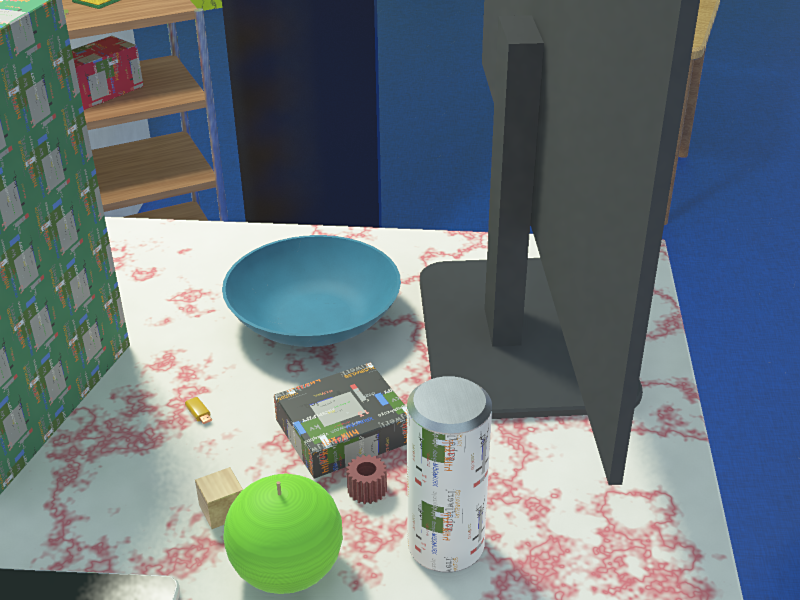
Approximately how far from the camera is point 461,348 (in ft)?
2.931

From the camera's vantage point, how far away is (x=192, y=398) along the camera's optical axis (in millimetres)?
848

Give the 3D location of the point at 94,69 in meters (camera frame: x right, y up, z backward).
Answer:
(-0.498, 0.375, -1.708)

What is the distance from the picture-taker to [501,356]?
884 mm

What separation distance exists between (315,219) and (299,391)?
1.501 m

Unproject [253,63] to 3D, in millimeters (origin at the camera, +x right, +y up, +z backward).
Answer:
(-293, 473, -2099)

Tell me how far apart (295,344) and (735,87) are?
2.742m

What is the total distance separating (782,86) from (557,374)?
8.986ft

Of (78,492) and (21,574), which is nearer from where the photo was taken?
(21,574)

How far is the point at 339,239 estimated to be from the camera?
98.3 centimetres

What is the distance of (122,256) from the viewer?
40.71 inches

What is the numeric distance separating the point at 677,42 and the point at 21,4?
0.474 meters

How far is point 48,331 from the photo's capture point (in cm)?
79.3

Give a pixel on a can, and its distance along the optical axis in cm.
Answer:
[447, 472], 65.0 cm

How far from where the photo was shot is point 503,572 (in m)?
0.709

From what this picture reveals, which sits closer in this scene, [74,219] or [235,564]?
[235,564]

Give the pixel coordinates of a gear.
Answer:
(366, 479)

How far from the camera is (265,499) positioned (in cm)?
66.9

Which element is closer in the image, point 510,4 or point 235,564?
point 235,564
